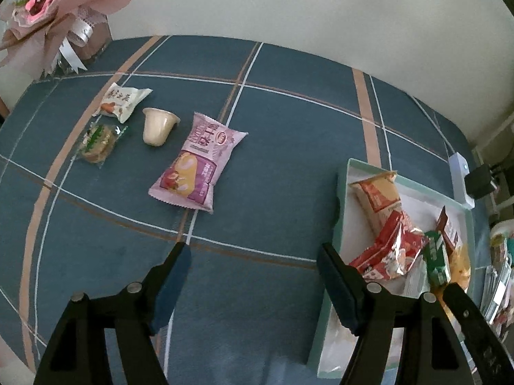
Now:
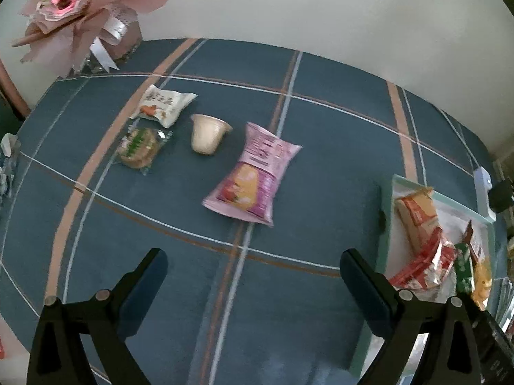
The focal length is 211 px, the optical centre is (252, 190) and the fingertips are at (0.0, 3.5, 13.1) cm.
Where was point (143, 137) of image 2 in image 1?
[101, 133]
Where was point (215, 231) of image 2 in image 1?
[162, 219]
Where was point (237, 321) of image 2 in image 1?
[184, 313]
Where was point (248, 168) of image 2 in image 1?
[188, 156]
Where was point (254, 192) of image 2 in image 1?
[193, 179]
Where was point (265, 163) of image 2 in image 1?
[205, 150]
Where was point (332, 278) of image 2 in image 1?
[280, 267]
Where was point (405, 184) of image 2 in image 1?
[364, 169]
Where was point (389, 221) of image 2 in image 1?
[343, 207]
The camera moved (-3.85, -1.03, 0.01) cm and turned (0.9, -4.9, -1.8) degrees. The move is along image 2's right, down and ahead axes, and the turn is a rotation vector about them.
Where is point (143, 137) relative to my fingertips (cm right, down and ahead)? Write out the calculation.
In image 1: (101, 133)
Lens distortion: too large to triangulate
Depth ≈ 22.5 cm
Right of the camera ≈ -13.0 cm
Down from the camera ≈ -6.4 cm
Offset = (right, down, depth) − fingertips = (-13.0, -6.4, 22.5) − (0.0, 3.5, 13.1) = (-13.0, -9.9, 9.4) cm
Is that point where the fingertips would close? no
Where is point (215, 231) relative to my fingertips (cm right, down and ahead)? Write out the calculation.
In image 1: (162, 219)
Lens distortion: too large to triangulate
Depth ≈ 20.6 cm
Right of the camera = (x − centre x) × depth / focal length = (215 − 252) × 20.6 / 211 = -3.6 cm
Down from the camera = (y − centre y) × depth / focal length = (231 − 190) × 20.6 / 211 = 4.0 cm
Offset = (right, down, depth) − fingertips = (-3.6, 4.0, 20.6) − (0.0, 3.5, 13.1) = (-3.6, 0.5, 7.5) cm
Is that point where the fingertips would close? no
